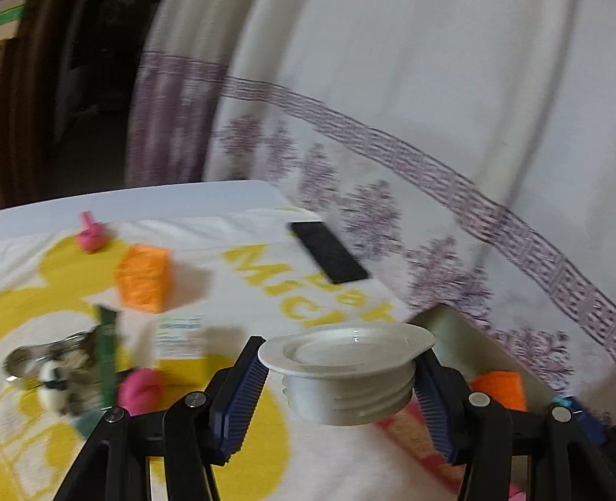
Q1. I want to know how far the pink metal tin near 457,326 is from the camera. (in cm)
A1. Seen from the camera, the pink metal tin near 457,326 lies at a depth of 34.7 cm.

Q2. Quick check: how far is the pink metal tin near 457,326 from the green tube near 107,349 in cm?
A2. A string stretched from the pink metal tin near 457,326 to the green tube near 107,349 would measure 40.7 cm.

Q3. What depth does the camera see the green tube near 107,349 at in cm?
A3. The estimated depth of the green tube near 107,349 from the camera is 20.9 cm.

